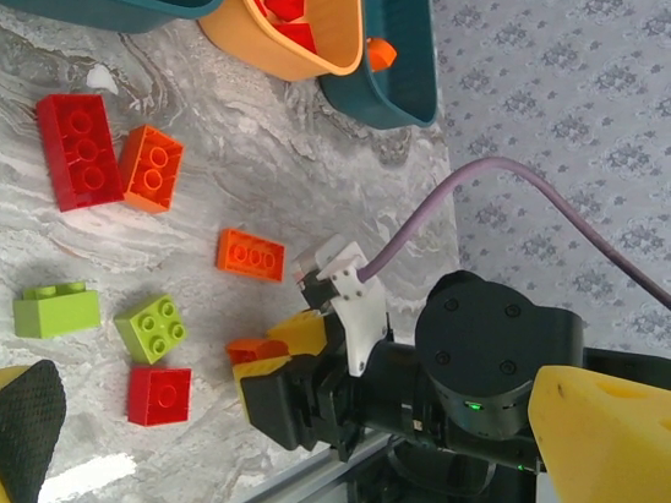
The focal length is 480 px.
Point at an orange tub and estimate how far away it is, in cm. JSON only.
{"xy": [245, 33], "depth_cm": 35.7}
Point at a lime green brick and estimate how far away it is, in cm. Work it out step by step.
Position in the image: (152, 328)
Edges: (125, 343), (179, 316)
Apparent size = √((179 - 125)² + (343 - 316)²) = 60 px
Real size ≈ 3.6 cm
Distance = focal length × real size / apparent size = 480 × 3.6 / 60 = 28.8 cm
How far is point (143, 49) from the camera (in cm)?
33.7
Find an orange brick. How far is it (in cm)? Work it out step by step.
Position in the image: (152, 156)
Edges: (139, 207), (157, 131)
Apparent size = √((157 - 139)² + (207 - 131)²) = 78 px
Real size ≈ 5.1 cm
Distance = focal length × real size / apparent size = 480 × 5.1 / 78 = 31.4 cm
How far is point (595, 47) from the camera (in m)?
0.697
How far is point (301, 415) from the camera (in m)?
0.304
